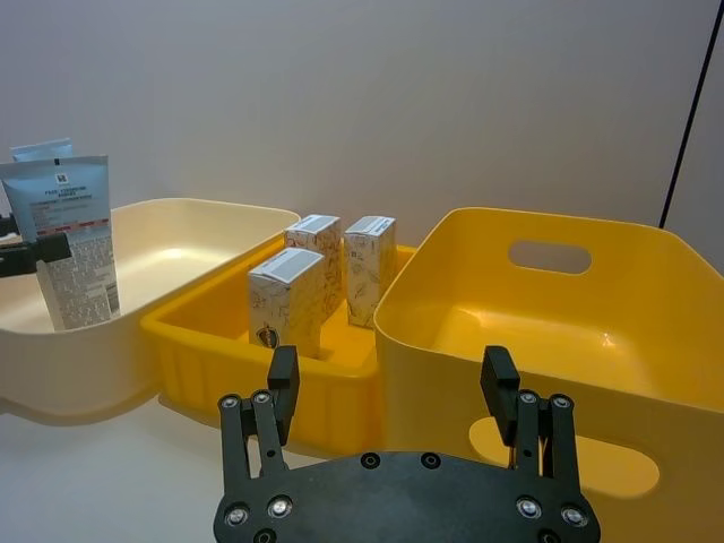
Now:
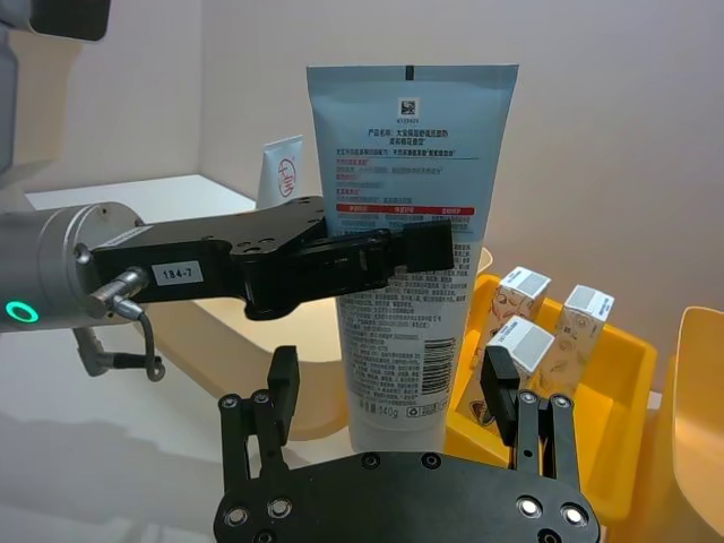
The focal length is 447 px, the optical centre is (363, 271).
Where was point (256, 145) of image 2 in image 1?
hidden
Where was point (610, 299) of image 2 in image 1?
[390, 219]
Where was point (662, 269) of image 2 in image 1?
[437, 188]
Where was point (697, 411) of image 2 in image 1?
[493, 299]
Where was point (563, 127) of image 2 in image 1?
[324, 83]
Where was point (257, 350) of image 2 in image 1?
[13, 335]
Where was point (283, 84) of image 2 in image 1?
[71, 105]
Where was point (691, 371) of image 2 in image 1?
[478, 266]
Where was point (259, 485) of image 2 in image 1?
on the gripper
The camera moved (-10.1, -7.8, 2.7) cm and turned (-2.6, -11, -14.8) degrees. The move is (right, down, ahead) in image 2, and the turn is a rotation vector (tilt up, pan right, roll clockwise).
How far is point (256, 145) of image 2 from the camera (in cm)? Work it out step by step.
Same point in image 1: hidden, so can't triangulate
Depth by eye ~ 75.0 cm
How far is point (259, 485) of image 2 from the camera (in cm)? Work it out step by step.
Same point in image 1: it moves with the camera, so can't triangulate
Depth by eye ~ 11.3 cm
